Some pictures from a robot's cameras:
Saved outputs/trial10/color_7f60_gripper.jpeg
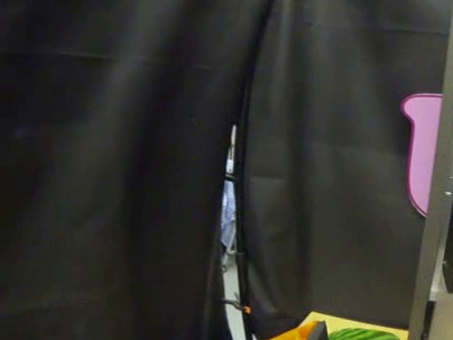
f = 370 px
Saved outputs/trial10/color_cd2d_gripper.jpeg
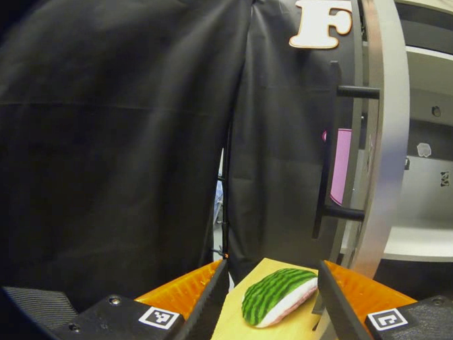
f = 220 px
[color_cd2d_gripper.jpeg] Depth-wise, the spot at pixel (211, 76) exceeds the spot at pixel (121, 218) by 14.2cm.
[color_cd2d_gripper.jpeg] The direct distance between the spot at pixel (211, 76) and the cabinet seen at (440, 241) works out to 76.1cm.
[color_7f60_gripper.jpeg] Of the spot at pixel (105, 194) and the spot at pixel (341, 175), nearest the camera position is the spot at pixel (105, 194).
